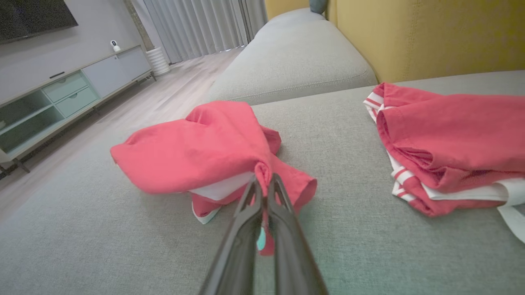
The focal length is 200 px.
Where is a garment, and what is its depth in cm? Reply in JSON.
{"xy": [197, 152], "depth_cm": 16.3}
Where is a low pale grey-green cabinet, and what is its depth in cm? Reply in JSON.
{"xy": [62, 98], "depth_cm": 175.6}
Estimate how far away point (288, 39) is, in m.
0.946
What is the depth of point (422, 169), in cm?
17.2
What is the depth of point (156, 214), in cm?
24.4
